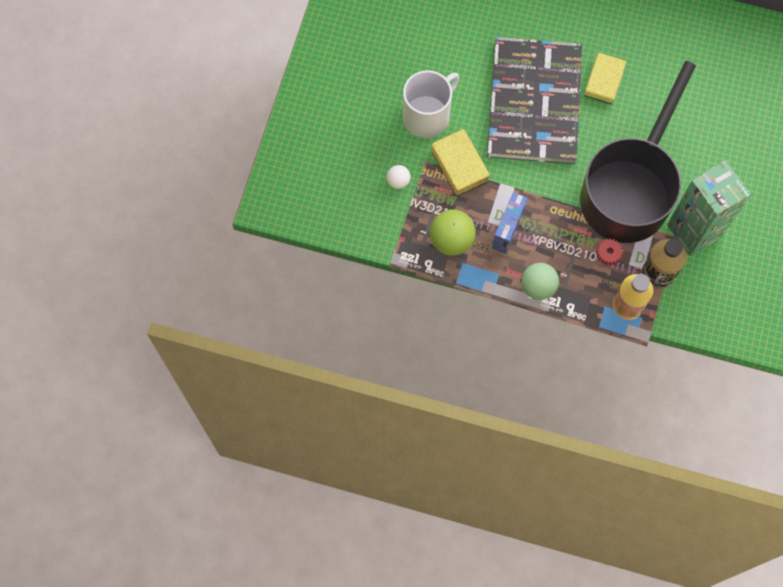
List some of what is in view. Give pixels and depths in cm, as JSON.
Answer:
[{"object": "sponge", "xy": [605, 79], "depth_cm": 251.1}, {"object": "pot", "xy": [635, 179], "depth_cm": 246.9}]

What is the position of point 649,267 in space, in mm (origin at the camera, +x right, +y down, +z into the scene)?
(456, -45, 2352)

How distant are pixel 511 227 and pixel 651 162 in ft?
0.999

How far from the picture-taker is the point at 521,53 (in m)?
2.533

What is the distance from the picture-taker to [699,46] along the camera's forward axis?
2.562 metres

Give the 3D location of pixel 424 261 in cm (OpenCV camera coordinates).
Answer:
(6.1, -5.9, 242.1)

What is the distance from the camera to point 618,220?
2.444 m

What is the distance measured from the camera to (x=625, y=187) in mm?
2464

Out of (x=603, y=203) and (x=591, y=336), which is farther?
(x=591, y=336)

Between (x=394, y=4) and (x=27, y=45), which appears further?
(x=27, y=45)

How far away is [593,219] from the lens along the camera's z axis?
94.74 inches

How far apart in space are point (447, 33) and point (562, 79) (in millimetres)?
241

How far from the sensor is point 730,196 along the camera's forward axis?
2.238 meters

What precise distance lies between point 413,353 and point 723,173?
3.411ft

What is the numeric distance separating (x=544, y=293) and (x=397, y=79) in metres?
0.517

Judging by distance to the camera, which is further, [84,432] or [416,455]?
[84,432]

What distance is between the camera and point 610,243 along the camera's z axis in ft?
7.919

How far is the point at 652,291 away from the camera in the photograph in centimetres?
231.0
